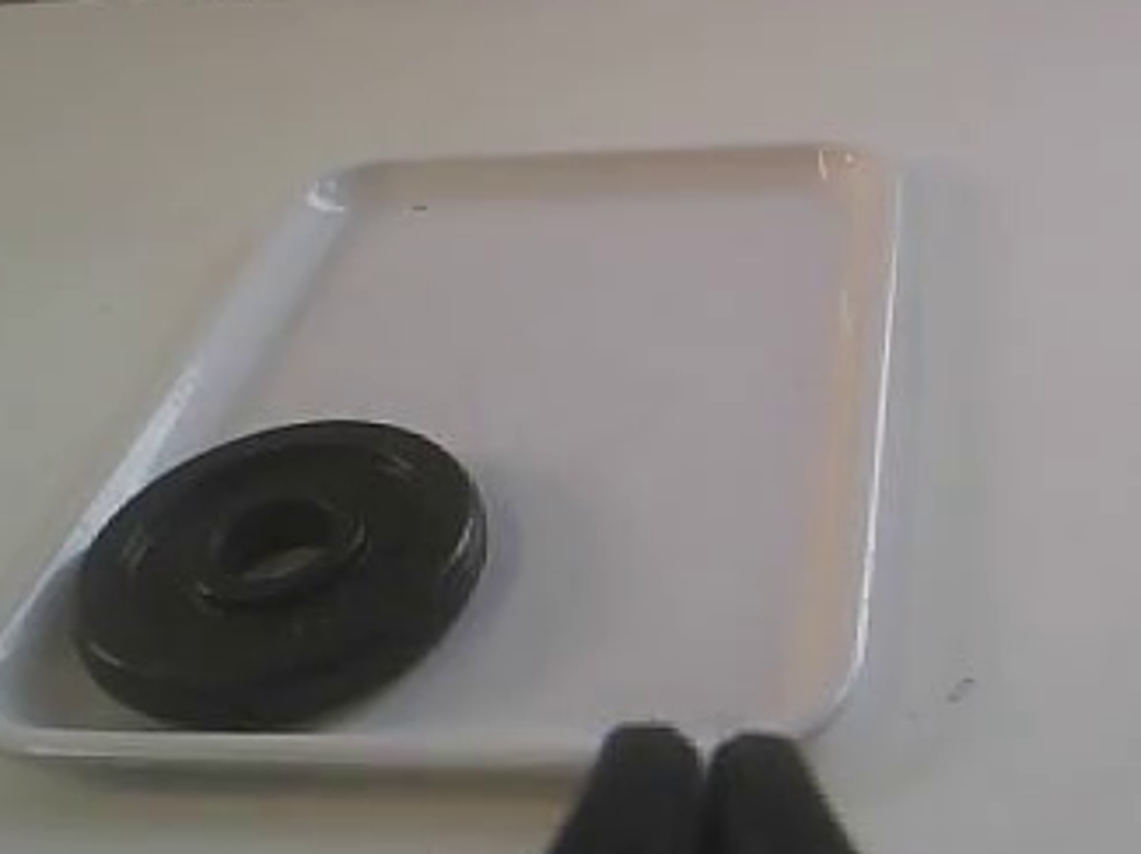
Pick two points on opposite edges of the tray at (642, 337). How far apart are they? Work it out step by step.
Physical span ≈ 19.8 cm
Edges: (120, 460), (880, 460)
Apparent span = 880 - 120 = 760 px
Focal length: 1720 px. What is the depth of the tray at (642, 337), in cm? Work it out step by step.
Distance = focal length · physical span / apparent span = 1720 · 19.8 / 760 = 44.8 cm
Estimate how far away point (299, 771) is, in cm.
35.9
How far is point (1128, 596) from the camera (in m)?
0.366
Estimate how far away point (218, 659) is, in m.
0.375
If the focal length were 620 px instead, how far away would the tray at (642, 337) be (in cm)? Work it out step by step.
Distance = focal length · physical span / apparent span = 620 · 19.8 / 760 = 16.2 cm
